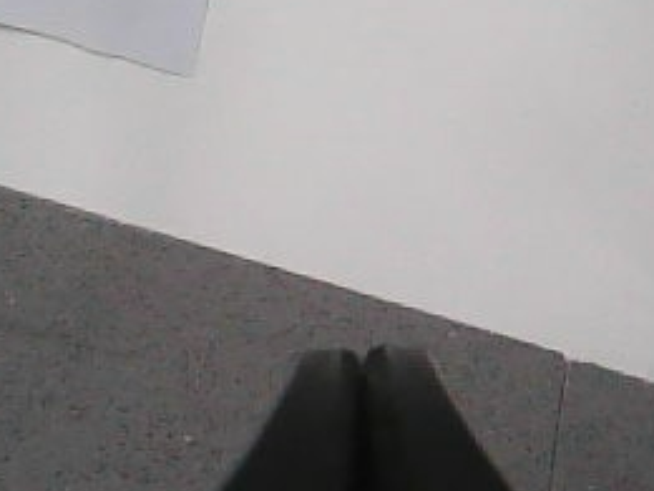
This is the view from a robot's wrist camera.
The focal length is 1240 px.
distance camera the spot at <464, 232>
~681 mm

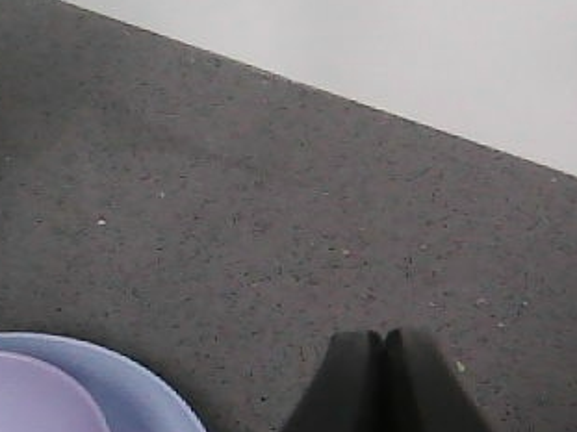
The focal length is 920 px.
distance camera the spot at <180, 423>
~461 mm

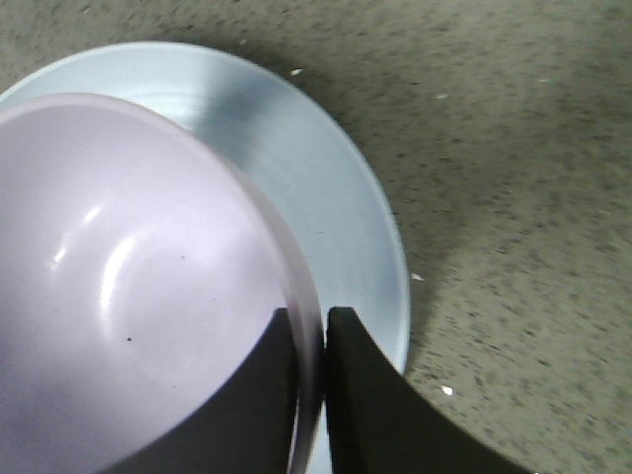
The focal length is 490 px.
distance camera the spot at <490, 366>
~220 mm

